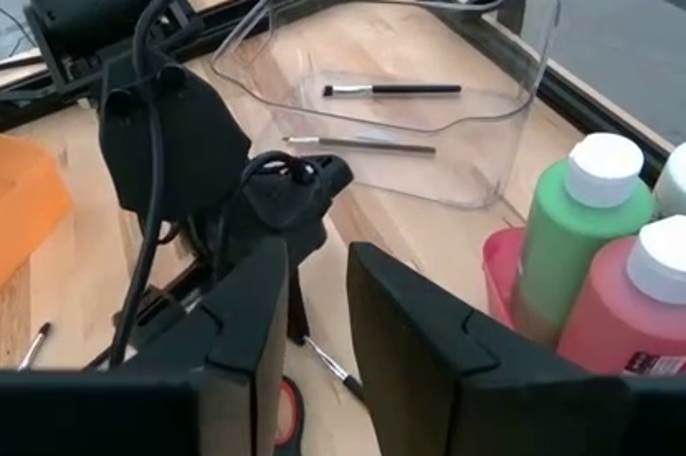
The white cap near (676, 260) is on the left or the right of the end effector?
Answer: right
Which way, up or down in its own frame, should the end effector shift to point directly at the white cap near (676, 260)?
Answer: Down.
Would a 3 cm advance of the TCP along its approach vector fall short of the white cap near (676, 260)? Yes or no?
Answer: Yes.
